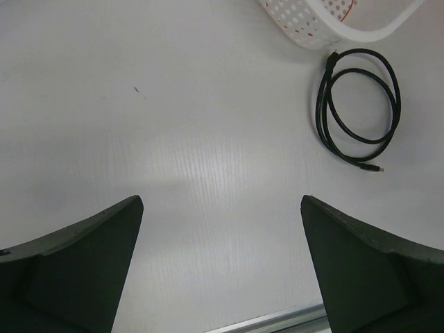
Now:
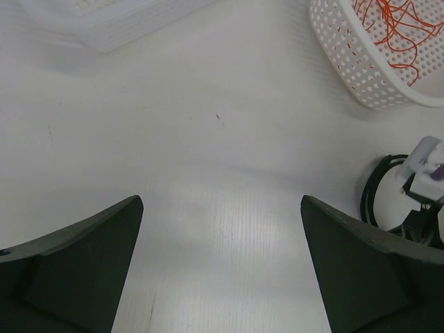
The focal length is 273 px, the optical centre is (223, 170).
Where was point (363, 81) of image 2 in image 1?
[294, 19]
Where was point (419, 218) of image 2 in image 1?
moved
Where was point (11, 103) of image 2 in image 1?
out of view
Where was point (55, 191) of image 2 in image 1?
out of view
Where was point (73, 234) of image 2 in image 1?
on the gripper
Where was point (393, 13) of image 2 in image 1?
out of view
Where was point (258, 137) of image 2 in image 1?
[188, 104]
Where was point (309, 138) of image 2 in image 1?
[245, 94]
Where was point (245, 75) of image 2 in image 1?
[158, 31]
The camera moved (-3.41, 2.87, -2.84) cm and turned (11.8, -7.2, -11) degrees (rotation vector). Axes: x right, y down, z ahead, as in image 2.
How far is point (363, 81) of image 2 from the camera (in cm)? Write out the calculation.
Same point in image 1: (294, 19)
Lens distortion: small
Without the rotation = (294, 19) rotated by (-11.8, 7.2, 11) degrees = (346, 99)
Shift in y = 99 - 81 = 18 px
Pixels from centre = 99 - 170 = -71 px
Depth = (focal length * move down - pixels from centre * move ahead) / shift = (273 * 2.87 - (-71) * (-2.84)) / 18 = (783.51 - 201.64) / 18 = 581.87 / 18 = 32.3 cm
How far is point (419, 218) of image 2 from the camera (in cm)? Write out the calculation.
Same point in image 1: it moved, so can't triangulate
Depth by eye: about 23.9 cm
